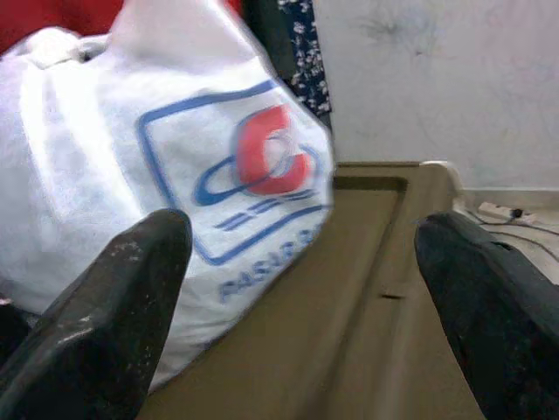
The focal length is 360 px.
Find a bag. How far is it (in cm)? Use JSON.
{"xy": [168, 114], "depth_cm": 20.2}
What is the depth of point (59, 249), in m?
0.184
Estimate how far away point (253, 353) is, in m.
0.231
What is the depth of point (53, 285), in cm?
19.0
